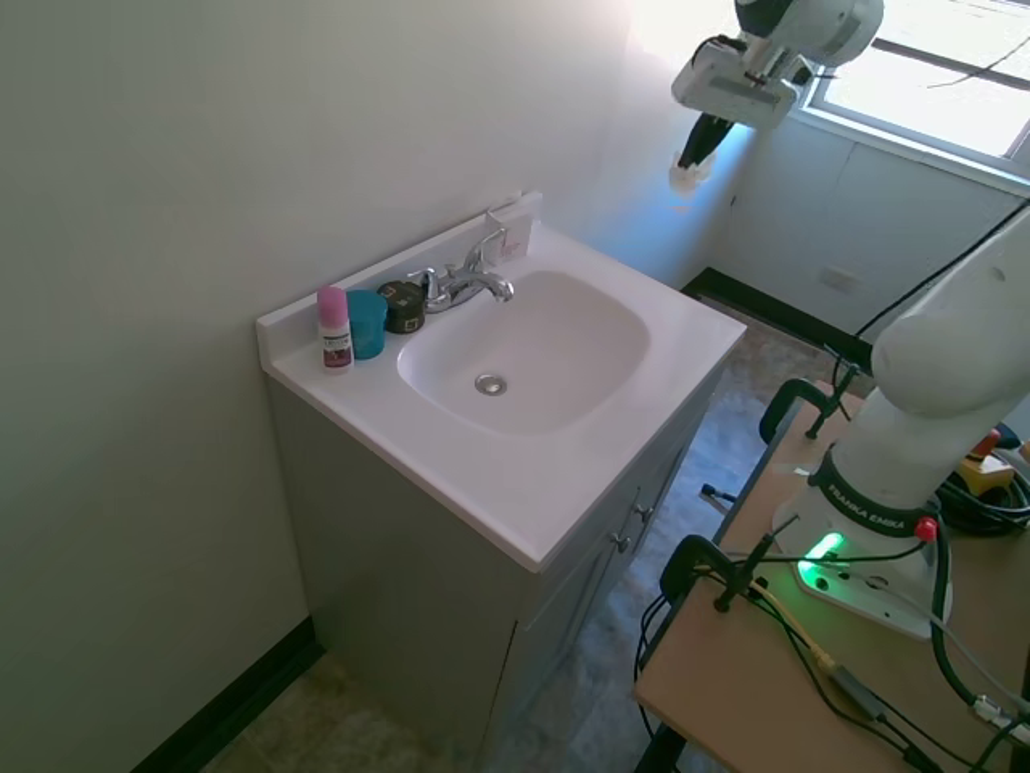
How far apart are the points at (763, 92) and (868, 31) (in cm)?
18.4
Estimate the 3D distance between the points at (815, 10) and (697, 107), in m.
0.201
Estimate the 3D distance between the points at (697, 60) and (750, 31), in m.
0.117
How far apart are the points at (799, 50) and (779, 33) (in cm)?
4.6
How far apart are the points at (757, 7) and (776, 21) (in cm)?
2.8
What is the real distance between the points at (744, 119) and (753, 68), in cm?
9.3
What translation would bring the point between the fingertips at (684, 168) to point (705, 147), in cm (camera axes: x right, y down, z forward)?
2.2, -1.9, -3.7
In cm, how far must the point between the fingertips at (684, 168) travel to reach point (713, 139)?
6.2
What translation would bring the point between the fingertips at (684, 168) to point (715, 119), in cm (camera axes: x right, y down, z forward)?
2.5, -4.6, -7.3
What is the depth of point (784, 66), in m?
0.847
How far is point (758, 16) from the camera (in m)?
0.711
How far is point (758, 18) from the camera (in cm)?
71.2
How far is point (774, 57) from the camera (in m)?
0.832
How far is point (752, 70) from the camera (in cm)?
84.8
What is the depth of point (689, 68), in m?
0.855
